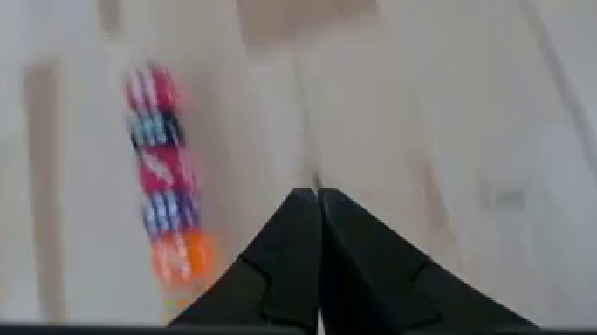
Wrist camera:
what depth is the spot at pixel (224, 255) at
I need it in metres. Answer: 0.18 m.
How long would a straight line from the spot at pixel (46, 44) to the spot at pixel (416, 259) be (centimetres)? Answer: 19 cm.
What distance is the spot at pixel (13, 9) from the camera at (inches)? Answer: 9 in.
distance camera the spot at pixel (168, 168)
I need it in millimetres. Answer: 175 mm.
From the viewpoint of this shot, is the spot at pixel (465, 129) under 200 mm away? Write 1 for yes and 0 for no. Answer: 1
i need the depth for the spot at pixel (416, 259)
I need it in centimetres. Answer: 8 cm.
